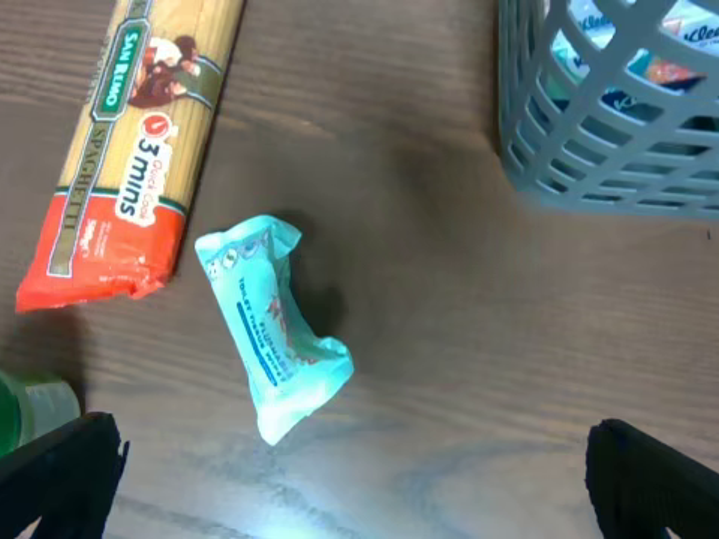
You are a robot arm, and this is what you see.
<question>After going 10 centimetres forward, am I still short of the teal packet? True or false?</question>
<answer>True.</answer>
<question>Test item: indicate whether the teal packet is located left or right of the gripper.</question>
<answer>Looks like left.</answer>
